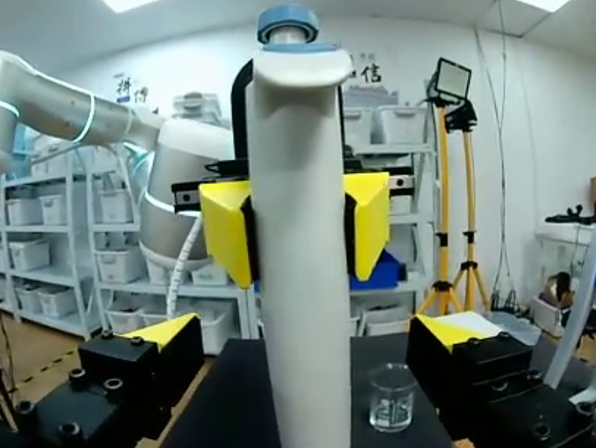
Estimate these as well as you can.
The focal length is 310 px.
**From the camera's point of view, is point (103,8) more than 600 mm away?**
Yes.

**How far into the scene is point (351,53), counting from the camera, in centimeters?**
About 220.2 cm.

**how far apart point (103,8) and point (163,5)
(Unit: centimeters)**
About 51.1 cm.

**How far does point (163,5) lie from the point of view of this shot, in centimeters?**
About 179.5 cm.

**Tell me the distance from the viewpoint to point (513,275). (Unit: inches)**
About 87.7 in.

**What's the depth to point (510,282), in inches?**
About 87.6 in.

